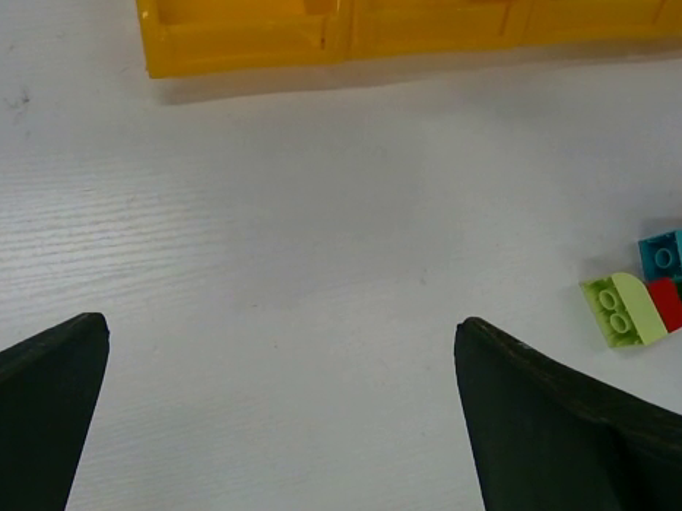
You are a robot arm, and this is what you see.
| the spot at pixel column 672, row 51 vs the spot at pixel column 83, row 184 closest | the spot at pixel column 83, row 184 |
| distance between the spot at pixel column 611, row 359 and the spot at pixel column 672, row 51 | 25cm |
| estimated 3D distance, the spot at pixel column 170, row 221 to the spot at pixel column 159, row 256 | 2cm |
| estimated depth of the spot at pixel column 170, row 221 | 33cm |
| camera range to the spot at pixel column 593, row 374 | 38cm |
| the spot at pixel column 159, row 256 depth | 32cm |
